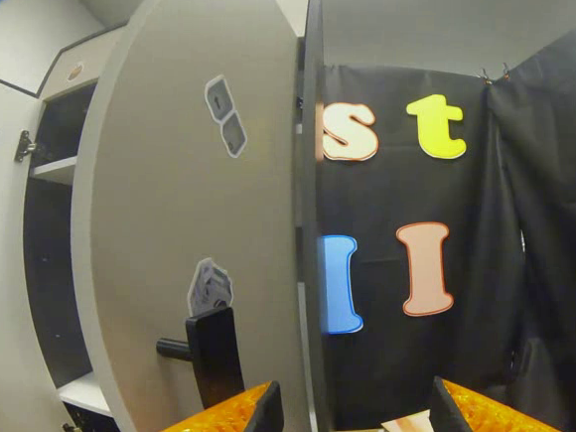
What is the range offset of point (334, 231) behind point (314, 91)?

about 52.5 centimetres

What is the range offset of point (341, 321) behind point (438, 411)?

about 66.5 centimetres

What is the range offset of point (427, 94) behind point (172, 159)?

about 79.0 centimetres

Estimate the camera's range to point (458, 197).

about 87.4 centimetres

